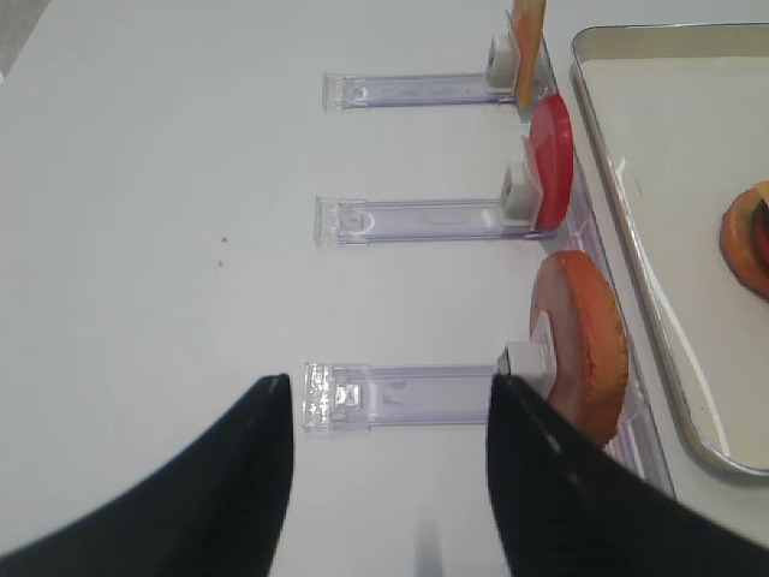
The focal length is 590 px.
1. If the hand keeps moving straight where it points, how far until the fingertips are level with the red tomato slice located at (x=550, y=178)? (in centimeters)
24.1
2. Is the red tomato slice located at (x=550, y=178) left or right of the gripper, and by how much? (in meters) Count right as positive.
0.100
